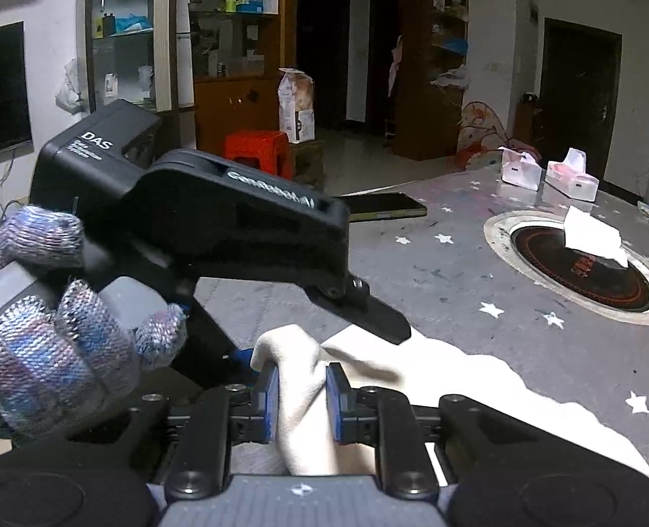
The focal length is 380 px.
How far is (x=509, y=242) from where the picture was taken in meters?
0.475

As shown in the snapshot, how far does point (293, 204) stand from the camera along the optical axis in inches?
5.45

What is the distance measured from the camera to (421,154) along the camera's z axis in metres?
3.813

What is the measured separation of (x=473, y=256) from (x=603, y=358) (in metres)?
0.199

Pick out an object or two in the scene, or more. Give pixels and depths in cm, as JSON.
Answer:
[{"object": "white tissue", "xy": [593, 238], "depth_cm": 50.9}, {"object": "red stool", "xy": [258, 151], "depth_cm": 198.1}, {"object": "round inset burner", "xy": [578, 279], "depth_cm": 40.4}, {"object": "garment", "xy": [481, 386], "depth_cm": 21.4}, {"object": "dark phone", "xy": [384, 207], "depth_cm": 51.7}]

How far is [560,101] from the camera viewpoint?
3715mm

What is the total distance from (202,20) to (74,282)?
2343 mm

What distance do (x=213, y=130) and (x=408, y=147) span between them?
2401 mm

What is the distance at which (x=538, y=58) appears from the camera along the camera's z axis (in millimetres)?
3711

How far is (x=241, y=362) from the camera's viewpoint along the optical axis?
8.10 inches

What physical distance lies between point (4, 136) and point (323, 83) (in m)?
3.890

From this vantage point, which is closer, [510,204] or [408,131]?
[510,204]

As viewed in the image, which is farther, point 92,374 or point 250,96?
point 250,96

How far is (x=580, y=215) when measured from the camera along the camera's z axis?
568mm

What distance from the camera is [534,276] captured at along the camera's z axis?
1.303 feet

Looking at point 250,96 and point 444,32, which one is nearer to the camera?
point 250,96

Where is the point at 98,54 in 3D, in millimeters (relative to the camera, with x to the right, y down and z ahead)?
(-949, -919, 1238)

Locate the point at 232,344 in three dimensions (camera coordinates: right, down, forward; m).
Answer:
(-0.052, 0.046, 0.209)
